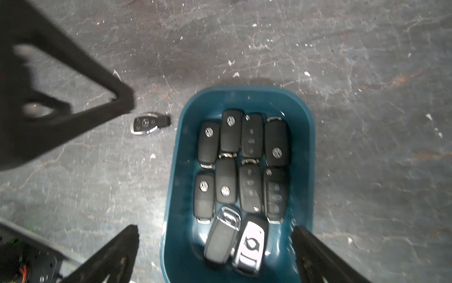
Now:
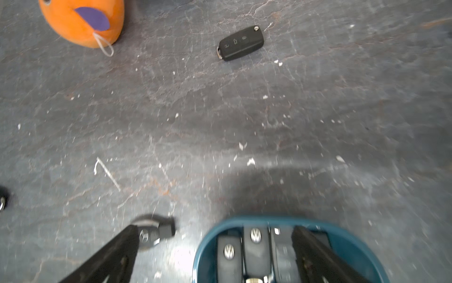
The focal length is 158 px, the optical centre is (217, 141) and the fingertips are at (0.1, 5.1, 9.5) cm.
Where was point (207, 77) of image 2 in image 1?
[210, 8]
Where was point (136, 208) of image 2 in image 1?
[141, 107]
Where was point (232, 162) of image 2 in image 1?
[221, 74]
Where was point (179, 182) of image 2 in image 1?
[177, 89]
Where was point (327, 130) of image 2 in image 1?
[300, 52]
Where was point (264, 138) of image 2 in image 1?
[249, 57]
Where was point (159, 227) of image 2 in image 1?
[158, 117]
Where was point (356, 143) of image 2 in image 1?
[322, 62]
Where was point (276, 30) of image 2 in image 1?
out of view
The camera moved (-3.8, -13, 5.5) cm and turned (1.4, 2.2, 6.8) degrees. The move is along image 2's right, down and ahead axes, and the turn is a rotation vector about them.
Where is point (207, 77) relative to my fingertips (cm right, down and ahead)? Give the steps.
Same point in image 1: (210, 8)
Lens distortion: small, but non-square pixels can throw off triangulation
Estimated depth ≈ 25.1 cm
Right of the camera ≈ -1.5 cm
Down from the camera ≈ -9.5 cm
Offset = (right, down, depth) - fingertips = (-1.5, -9.5, 25.1) - (0.1, 5.1, 9.5) = (-1.6, -14.6, 15.6) cm
Between the fingers? no
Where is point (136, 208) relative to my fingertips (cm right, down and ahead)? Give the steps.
Same point in image 1: (141, 107)
Lens distortion: small, but non-square pixels can throw off triangulation
Estimated depth ≈ 24.3 cm
Right of the camera ≈ -12.4 cm
Down from the camera ≈ 9.5 cm
Offset = (right, down, depth) - fingertips = (-12.4, 9.5, 24.3) - (0.1, 5.1, 9.5) = (-12.5, 4.4, 14.8) cm
Between the fingers? no
